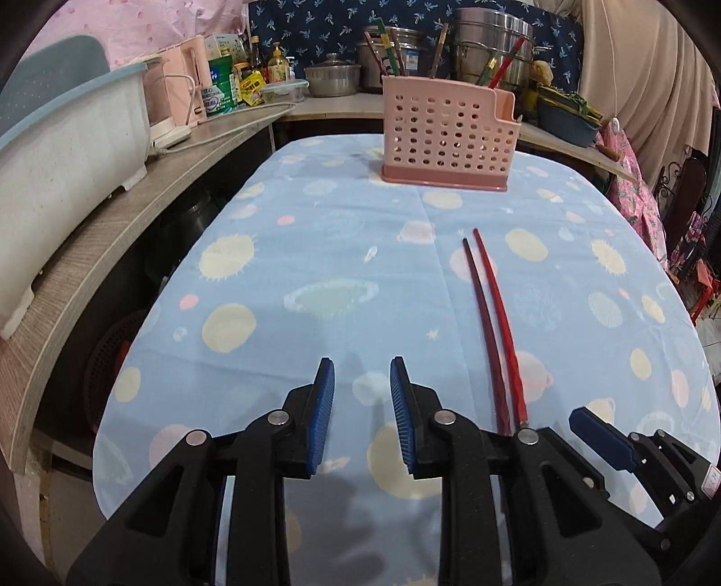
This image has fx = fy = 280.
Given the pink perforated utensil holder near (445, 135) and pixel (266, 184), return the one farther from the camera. It would be pixel (266, 184).
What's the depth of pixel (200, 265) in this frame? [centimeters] About 25.0 cm from the camera.
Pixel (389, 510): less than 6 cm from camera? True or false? false
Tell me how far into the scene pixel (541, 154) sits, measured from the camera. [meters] It's about 0.562 m away.
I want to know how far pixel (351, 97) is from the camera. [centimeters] 71.2 cm, roughly.
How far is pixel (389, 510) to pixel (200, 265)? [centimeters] Approximately 26.8 cm.
